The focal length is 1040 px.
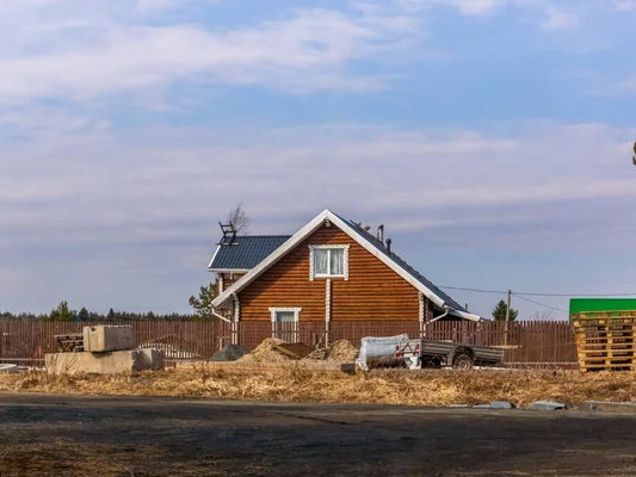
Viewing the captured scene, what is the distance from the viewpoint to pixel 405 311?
45.0 m

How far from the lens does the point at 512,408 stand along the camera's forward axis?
20436 mm

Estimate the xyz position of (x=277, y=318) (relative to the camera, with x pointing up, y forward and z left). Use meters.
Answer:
(-3.65, 46.99, 1.84)

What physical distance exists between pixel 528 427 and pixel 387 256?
95.9 ft

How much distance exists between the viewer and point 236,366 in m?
30.6

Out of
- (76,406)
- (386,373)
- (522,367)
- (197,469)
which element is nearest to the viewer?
(197,469)

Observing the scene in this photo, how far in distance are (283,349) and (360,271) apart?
30.9ft

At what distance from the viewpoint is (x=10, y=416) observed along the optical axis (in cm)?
1639

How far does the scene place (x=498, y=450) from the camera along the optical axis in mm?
12669

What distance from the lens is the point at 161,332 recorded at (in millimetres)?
46281

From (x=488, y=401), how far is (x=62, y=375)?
12207mm

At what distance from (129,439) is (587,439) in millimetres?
6172

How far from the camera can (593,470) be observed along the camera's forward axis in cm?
1081

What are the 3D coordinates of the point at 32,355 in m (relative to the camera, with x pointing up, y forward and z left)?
(-5.43, 48.02, 13.17)

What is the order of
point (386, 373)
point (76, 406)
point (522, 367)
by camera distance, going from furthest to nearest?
point (522, 367) → point (386, 373) → point (76, 406)

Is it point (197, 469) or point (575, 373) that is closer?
point (197, 469)

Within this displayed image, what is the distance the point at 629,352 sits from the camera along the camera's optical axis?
32635 mm

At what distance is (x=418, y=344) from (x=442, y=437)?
65.8 feet

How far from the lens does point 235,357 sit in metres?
39.3

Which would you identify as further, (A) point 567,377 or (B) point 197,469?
(A) point 567,377

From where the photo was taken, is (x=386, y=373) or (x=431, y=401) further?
(x=386, y=373)

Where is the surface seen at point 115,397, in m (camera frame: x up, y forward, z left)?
(-3.59, 23.45, 4.58)

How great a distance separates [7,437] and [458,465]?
5.78 m
